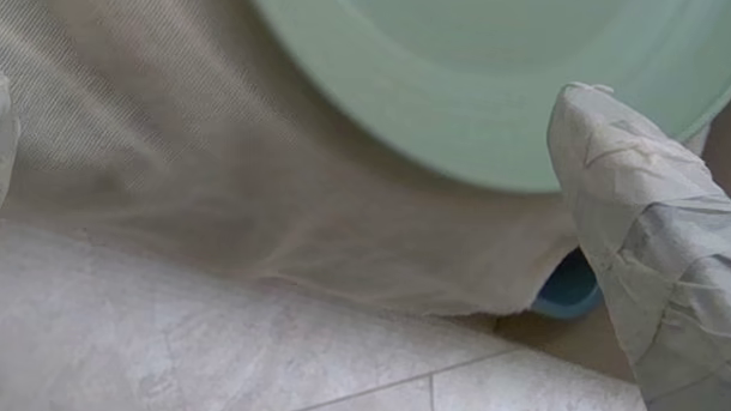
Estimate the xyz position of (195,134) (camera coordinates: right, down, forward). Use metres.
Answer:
(-0.038, -0.016, 0.171)

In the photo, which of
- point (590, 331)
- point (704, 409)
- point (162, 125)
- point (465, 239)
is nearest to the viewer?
point (704, 409)

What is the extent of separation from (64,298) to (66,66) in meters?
0.50

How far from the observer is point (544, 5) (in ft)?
0.66

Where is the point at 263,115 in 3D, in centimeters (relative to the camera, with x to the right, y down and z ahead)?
(-2.3, -2.0, 17.2)

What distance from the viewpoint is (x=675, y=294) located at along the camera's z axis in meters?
0.10

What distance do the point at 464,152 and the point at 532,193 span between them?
0.02 m

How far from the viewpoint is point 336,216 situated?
19.5 cm

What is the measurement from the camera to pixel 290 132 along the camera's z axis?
6.95 inches

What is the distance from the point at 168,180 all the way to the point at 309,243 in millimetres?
43

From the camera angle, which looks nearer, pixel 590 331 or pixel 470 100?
pixel 470 100

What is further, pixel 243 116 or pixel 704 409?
pixel 243 116

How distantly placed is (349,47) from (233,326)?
0.56 meters

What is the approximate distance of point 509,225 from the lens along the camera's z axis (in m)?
0.21

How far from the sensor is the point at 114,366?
25.63 inches

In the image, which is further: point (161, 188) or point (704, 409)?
point (161, 188)

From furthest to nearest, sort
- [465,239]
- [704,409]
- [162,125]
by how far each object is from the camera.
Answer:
1. [465,239]
2. [162,125]
3. [704,409]

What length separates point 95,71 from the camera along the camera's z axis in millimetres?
166

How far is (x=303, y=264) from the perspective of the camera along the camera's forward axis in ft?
0.72

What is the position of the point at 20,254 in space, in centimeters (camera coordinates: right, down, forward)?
(-27.5, 4.1, 58.9)

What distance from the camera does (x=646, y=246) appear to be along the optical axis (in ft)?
0.36

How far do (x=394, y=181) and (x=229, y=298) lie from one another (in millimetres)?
535

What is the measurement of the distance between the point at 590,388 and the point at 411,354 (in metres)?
0.27
